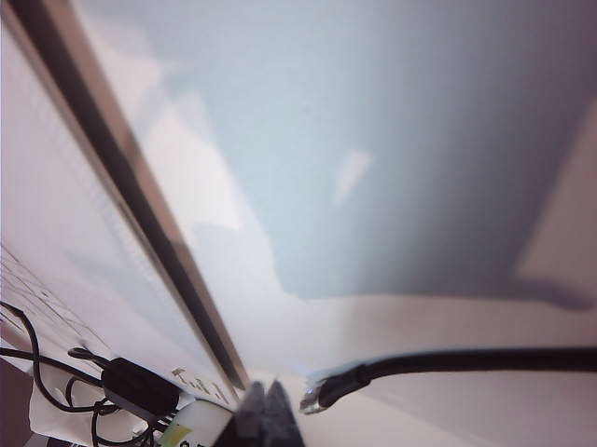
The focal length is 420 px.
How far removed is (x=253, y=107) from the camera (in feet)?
0.218

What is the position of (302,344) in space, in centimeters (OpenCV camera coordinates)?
(0.0, 3.9, 13.7)

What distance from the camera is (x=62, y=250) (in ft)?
0.467

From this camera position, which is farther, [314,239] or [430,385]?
[430,385]

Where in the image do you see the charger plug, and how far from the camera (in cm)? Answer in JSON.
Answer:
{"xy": [317, 399], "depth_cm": 14.6}

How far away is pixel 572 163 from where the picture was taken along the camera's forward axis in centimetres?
5.2

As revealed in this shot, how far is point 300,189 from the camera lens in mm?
77

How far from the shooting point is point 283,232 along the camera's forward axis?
91mm

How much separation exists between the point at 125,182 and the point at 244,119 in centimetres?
4.6

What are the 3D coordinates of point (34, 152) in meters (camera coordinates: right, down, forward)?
(-0.060, -0.016, 0.096)

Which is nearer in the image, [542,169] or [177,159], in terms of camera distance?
[542,169]

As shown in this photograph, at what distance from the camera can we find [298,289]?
10.9 centimetres

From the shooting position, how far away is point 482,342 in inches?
3.62

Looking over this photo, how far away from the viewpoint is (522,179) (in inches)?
2.24

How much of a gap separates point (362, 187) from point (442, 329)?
0.044 metres

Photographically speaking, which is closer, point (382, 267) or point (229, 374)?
point (382, 267)
